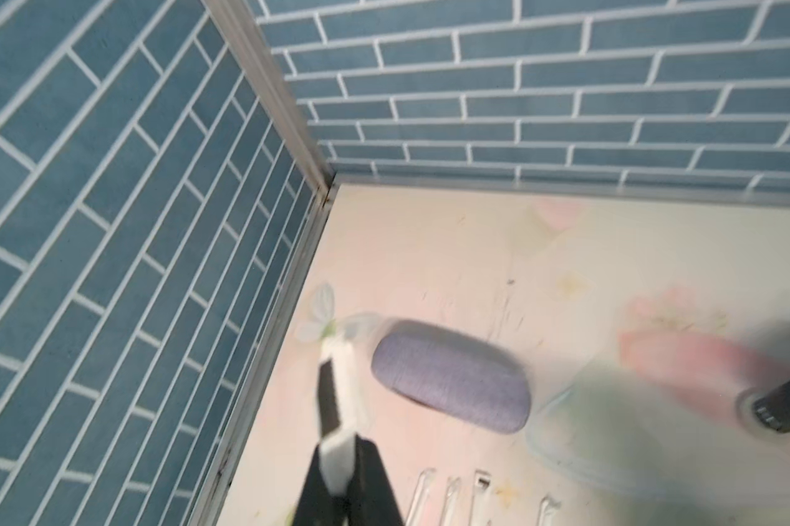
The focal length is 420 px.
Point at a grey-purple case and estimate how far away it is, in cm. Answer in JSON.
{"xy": [451, 379], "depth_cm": 42.7}
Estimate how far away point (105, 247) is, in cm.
39.2
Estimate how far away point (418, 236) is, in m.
0.575
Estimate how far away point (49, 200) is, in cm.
34.6
